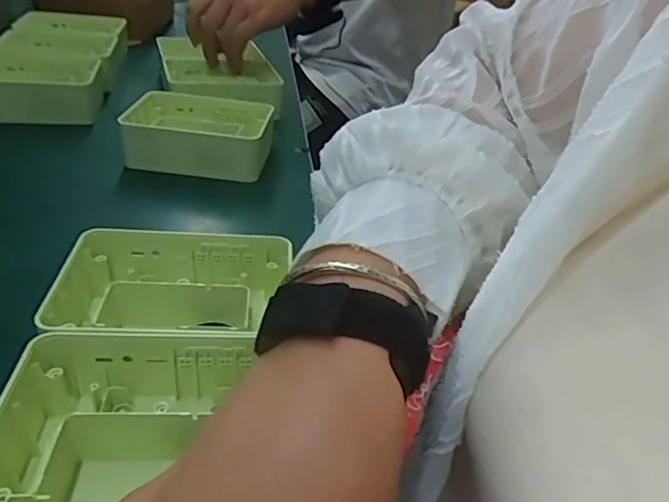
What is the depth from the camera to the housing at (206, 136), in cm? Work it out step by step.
Edge pixels: (117, 122), (271, 140)
True span parallel to the image plane: about 16.4 cm
Span in the image = sqrt((271 - 117)^2 + (140 - 122)^2) = 155 px
Focal length: about 570 px
Depth = focal length * true span / span in the image = 570 * 16.4 / 155 = 60.3 cm
